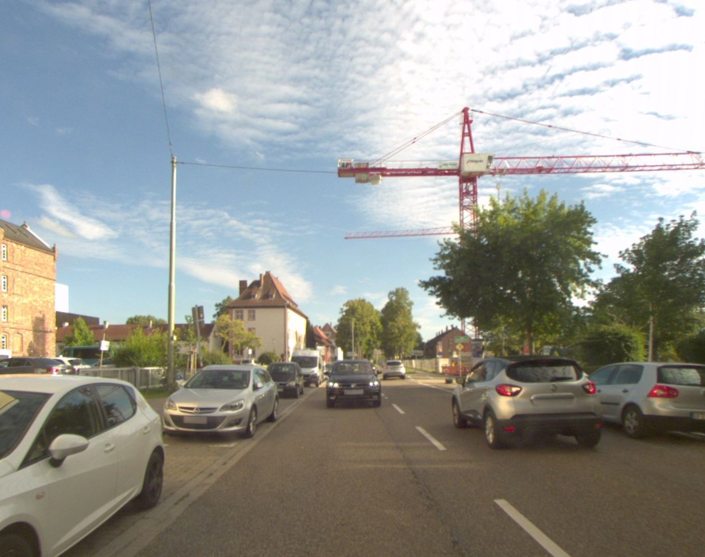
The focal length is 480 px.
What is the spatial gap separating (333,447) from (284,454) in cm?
91

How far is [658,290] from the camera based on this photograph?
52.7 feet

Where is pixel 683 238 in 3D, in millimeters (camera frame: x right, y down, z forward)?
(10454, -1138, 15961)

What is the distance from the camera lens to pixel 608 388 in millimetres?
6304

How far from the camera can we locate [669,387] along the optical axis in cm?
832

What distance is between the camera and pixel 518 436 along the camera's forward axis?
21.0ft

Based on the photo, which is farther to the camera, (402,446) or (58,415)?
(402,446)

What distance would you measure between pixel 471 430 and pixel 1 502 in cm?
800

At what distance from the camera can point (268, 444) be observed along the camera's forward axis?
9.28 m

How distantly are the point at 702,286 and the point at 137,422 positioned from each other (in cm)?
1683

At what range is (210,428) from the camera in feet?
27.6

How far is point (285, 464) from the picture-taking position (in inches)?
290

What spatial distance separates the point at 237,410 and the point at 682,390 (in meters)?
8.01

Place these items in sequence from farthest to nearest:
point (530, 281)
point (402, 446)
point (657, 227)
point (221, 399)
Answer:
point (530, 281) → point (657, 227) → point (221, 399) → point (402, 446)

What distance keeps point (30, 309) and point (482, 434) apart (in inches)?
2792

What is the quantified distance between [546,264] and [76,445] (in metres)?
24.8

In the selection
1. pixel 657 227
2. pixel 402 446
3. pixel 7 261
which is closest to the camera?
pixel 402 446

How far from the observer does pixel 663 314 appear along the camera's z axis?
16.0 meters

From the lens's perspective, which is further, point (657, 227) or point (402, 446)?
point (657, 227)

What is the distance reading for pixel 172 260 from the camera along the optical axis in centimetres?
2074

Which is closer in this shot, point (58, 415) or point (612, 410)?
point (58, 415)

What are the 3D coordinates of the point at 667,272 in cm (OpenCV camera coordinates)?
(991, -8, 1569)

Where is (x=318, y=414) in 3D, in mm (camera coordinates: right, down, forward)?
(-1079, 4297, 14488)
